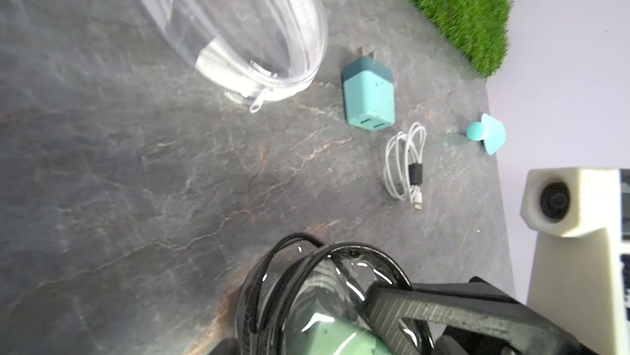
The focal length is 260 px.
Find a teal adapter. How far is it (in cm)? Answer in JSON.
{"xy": [368, 77], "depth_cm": 20.2}
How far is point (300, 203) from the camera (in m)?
0.177
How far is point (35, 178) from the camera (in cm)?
9.4
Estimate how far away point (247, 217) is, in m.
0.150
